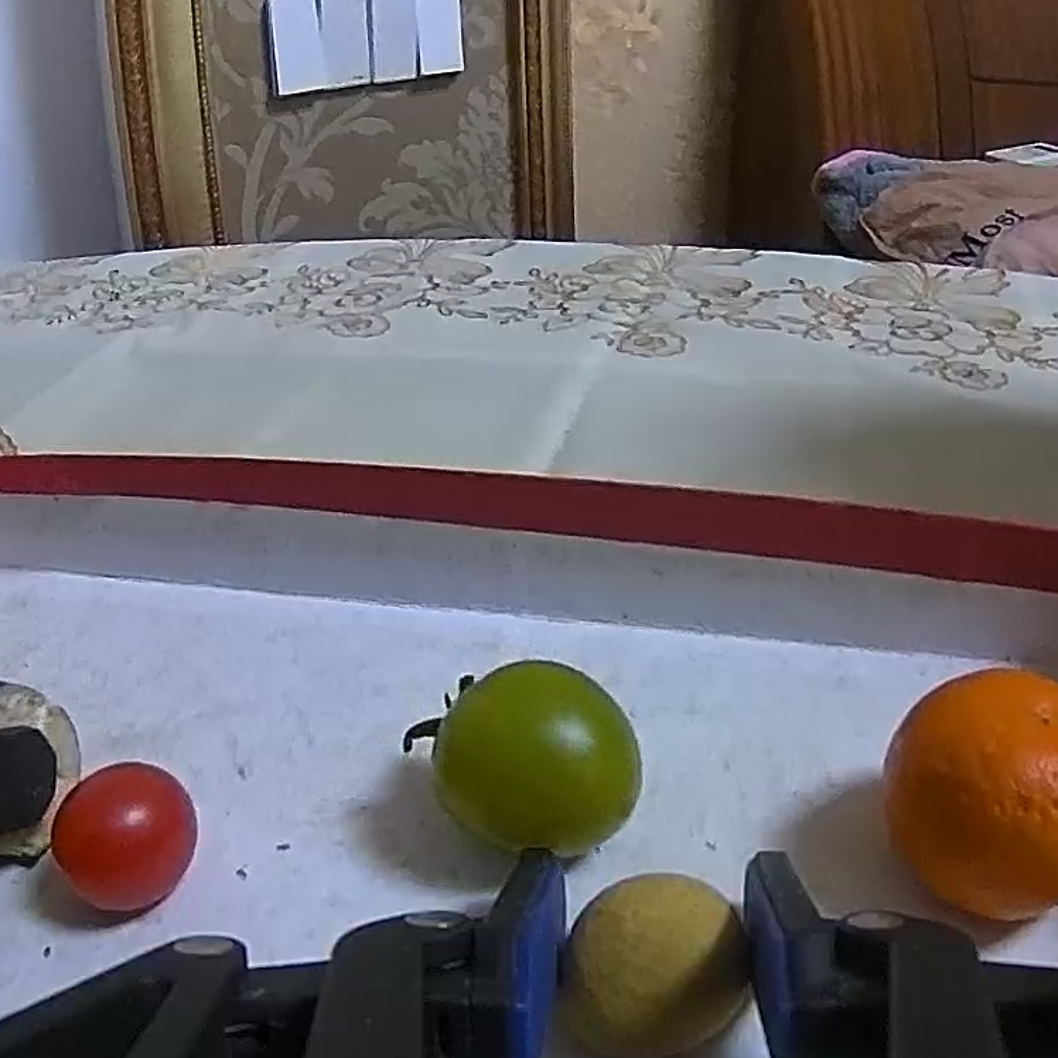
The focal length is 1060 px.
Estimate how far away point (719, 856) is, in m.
0.19
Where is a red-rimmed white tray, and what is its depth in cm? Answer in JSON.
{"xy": [545, 514], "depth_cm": 23.2}
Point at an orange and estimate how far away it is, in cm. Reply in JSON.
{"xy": [1007, 789], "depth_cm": 15.8}
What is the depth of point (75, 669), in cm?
22.7
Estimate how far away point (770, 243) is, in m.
1.10
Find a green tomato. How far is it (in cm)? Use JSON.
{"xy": [538, 754], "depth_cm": 16.9}
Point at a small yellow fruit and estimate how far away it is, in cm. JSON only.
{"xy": [654, 966], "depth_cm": 12.5}
